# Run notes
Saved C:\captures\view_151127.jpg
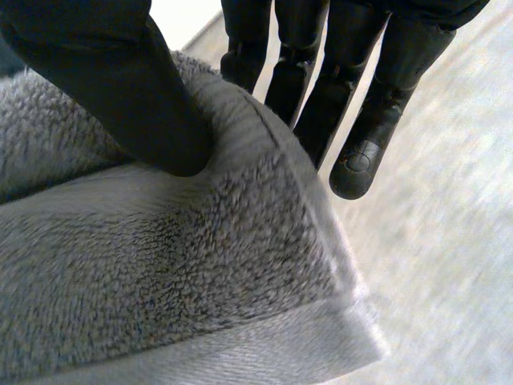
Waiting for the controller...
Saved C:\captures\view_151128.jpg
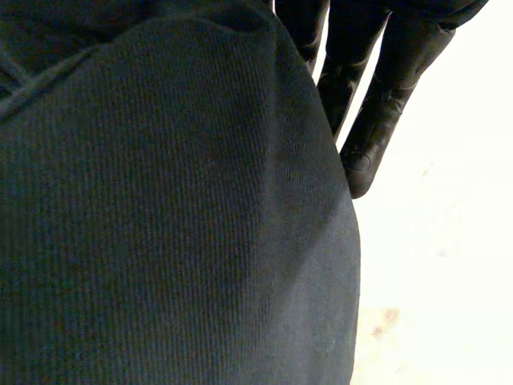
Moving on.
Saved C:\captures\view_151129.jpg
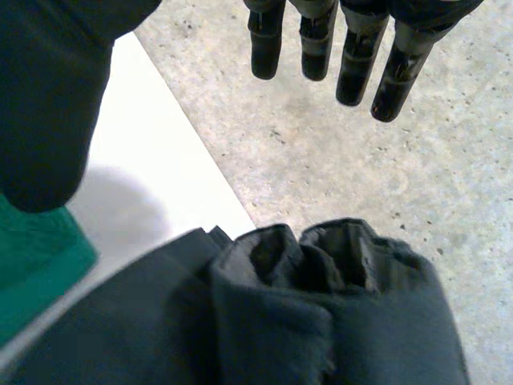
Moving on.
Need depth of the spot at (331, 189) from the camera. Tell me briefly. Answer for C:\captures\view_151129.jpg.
About 50.3 cm from the camera.

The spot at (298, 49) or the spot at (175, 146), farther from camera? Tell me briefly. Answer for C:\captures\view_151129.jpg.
Farther: the spot at (298, 49)

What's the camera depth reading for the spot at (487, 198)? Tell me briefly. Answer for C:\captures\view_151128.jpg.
I'd say 46.0 cm.

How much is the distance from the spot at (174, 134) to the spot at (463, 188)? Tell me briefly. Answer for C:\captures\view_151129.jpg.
~43.5 cm

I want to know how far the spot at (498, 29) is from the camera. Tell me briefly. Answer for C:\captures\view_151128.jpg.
It's 50.8 cm away.

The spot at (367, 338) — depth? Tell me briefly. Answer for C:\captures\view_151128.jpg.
Somewhere near 43.4 cm.

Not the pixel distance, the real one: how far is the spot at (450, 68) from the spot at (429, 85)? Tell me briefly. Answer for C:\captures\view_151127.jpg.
Estimated: 5.1 cm.

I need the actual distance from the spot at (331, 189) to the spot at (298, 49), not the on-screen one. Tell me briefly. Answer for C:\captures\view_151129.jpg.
Approximately 21.7 cm.

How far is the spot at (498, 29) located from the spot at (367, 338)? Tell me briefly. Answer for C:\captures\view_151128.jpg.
About 53.0 cm.

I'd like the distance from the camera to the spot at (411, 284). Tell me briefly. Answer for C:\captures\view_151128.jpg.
Estimated at 44.4 cm.

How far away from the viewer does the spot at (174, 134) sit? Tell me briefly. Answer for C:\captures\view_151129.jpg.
Looks like 41.1 cm.

